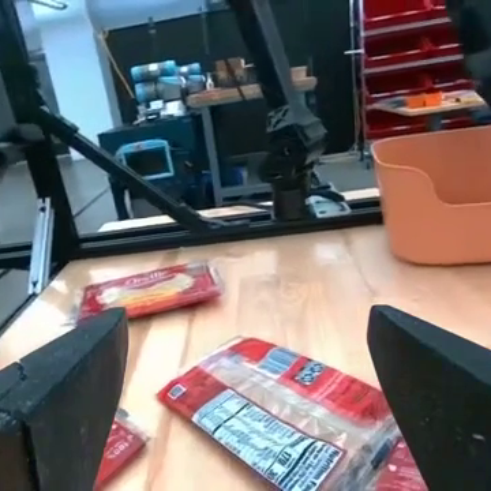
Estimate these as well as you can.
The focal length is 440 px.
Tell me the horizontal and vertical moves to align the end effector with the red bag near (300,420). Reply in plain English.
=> Before approaching the red bag near (300,420), the arm must first move 5.2 cm to the right and 15.0 cm down.
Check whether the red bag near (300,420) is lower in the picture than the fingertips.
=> Yes.
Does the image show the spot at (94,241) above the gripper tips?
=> Yes.
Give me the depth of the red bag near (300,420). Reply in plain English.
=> The distance between the lens and the red bag near (300,420) is 28.7 cm.
